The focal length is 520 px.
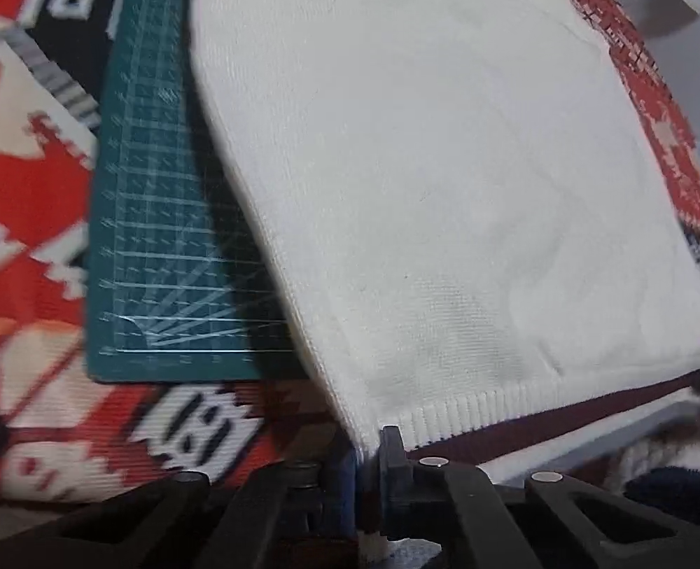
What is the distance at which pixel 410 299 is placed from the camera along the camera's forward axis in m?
0.203

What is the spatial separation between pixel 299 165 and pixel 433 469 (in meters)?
0.131

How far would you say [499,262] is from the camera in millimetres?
243

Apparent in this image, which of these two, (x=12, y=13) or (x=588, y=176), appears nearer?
(x=12, y=13)

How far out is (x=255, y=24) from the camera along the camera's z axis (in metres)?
0.211

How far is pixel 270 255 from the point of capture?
165 millimetres

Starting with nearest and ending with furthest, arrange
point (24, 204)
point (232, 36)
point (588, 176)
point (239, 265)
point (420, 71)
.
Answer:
point (24, 204)
point (239, 265)
point (232, 36)
point (420, 71)
point (588, 176)

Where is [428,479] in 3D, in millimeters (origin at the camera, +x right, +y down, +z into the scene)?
(17, 41, 105)

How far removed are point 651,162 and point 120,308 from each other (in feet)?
1.561

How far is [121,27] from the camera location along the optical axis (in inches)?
7.10

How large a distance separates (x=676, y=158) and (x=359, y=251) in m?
0.525

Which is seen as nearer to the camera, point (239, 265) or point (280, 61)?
point (239, 265)

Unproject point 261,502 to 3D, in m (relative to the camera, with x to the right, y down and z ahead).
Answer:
(-0.016, 0.038, 0.086)

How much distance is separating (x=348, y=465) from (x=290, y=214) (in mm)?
98

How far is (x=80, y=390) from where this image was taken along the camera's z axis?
0.134 m

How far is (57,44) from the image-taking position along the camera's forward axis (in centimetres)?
16.3

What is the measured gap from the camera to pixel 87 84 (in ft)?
0.542
